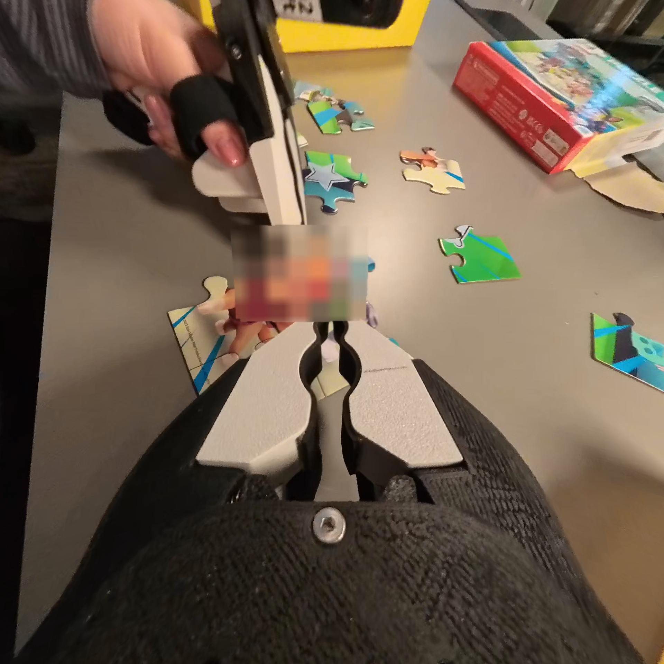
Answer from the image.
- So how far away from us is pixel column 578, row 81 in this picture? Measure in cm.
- About 31.7 cm from the camera.
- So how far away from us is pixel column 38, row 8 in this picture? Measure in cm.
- About 13.4 cm from the camera.
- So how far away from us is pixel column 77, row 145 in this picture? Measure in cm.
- About 21.1 cm from the camera.
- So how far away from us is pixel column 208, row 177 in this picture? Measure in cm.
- About 16.6 cm from the camera.
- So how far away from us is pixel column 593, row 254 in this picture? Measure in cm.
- About 25.1 cm from the camera.
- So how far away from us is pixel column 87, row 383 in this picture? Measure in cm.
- About 14.2 cm from the camera.
